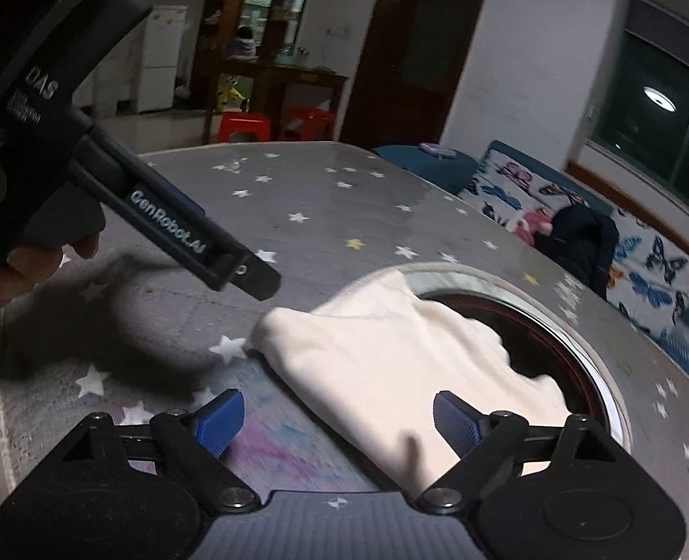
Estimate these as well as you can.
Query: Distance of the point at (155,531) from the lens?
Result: Roughly 1.6 in
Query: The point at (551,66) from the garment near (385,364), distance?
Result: Roughly 82.4 in
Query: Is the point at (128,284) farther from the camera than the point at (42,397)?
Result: Yep
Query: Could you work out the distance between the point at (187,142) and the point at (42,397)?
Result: Roughly 124.3 in
